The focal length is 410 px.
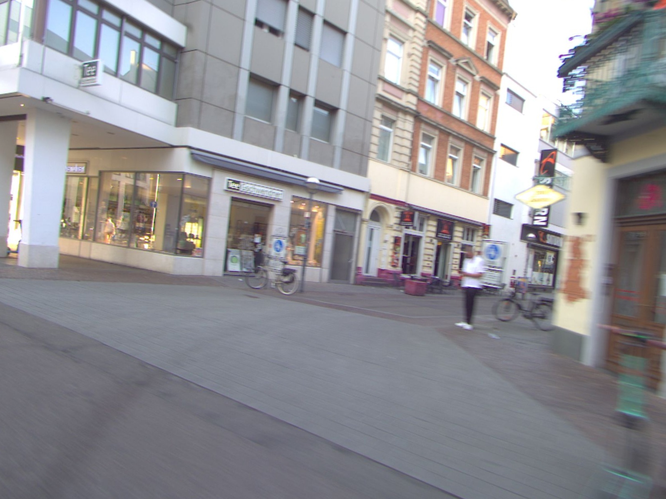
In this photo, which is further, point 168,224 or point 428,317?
point 168,224

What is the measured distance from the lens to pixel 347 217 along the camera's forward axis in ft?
61.5

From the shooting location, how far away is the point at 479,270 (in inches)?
366

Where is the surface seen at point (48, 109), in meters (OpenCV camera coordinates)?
(-7.57, -3.60, 11.60)

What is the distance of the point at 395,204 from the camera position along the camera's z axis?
20.2m

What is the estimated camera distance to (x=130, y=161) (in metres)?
15.4

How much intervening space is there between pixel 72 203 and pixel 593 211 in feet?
72.9

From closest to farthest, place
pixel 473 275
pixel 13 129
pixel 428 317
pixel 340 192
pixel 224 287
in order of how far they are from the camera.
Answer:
pixel 473 275 < pixel 428 317 < pixel 224 287 < pixel 13 129 < pixel 340 192

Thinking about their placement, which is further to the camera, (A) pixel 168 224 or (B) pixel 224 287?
(A) pixel 168 224

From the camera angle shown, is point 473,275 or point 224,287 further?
point 224,287

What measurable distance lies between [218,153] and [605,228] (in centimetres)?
1192

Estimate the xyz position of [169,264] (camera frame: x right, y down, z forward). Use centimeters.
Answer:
(-545, 50, 1410)

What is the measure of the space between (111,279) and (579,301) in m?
11.6

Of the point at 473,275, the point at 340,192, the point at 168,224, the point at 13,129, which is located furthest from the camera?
the point at 168,224

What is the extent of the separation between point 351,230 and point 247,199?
535 centimetres

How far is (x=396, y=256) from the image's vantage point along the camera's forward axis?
20.2 m

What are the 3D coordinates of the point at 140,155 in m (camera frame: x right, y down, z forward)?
(-6.78, -3.19, 15.15)

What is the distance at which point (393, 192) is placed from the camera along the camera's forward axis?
65.9ft

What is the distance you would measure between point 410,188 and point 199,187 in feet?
34.5

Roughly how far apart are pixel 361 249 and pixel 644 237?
13100 mm

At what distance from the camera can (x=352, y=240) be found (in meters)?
18.8

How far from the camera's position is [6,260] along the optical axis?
1362 centimetres

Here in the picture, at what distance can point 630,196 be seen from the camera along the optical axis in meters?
6.63
